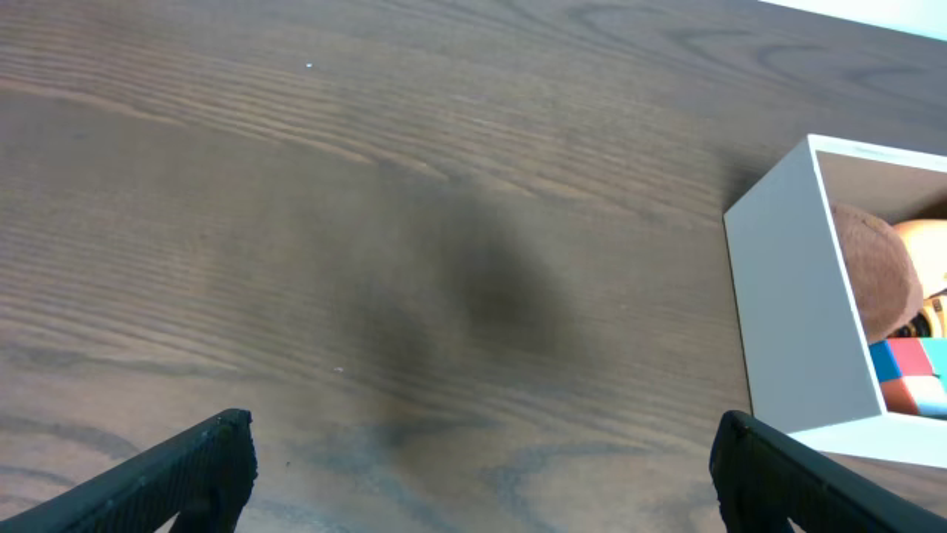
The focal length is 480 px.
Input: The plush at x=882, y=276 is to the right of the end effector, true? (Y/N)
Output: Y
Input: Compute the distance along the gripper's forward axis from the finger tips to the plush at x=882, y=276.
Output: 19.6 centimetres
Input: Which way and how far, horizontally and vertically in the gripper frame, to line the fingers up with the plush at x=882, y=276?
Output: right: 25.5 centimetres; down: 6.4 centimetres
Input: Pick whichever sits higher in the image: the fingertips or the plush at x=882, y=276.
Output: the plush at x=882, y=276
